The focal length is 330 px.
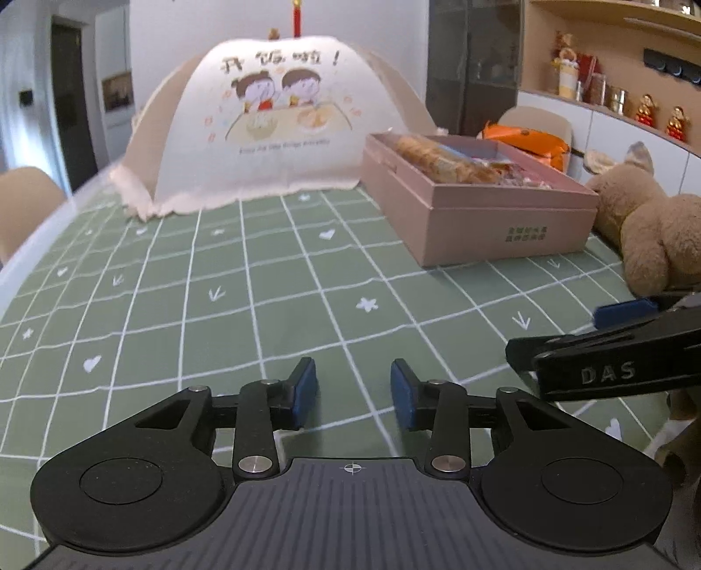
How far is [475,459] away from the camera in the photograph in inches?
4.95

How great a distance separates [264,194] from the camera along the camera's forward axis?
380mm

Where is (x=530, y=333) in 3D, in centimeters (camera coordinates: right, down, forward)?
(12.1, 2.9, 19.7)

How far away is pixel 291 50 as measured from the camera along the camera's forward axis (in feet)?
1.30

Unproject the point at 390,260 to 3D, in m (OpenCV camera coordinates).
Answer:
(0.032, -0.024, 0.265)

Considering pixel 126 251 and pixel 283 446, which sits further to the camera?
pixel 126 251

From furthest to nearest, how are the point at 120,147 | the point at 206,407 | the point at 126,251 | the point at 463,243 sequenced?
the point at 120,147, the point at 126,251, the point at 463,243, the point at 206,407

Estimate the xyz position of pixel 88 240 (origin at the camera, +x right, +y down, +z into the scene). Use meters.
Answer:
(-0.331, -0.062, 0.311)

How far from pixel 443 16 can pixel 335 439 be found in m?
2.17

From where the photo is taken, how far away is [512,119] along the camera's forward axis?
3.666 feet

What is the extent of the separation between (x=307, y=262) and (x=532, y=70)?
4.932 ft

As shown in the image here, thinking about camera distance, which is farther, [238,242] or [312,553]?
[238,242]

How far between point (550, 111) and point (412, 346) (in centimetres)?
135.5

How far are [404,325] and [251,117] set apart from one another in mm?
351

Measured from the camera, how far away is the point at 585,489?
0.142 ft

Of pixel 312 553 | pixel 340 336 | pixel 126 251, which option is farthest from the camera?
pixel 126 251

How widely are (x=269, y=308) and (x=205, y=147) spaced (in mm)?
286

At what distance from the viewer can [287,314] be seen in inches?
8.36

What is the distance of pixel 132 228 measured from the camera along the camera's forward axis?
0.33m

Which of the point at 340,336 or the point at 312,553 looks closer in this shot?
the point at 312,553

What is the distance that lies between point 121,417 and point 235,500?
0.14 meters

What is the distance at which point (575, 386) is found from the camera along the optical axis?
0.10m

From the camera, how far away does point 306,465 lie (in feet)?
0.20
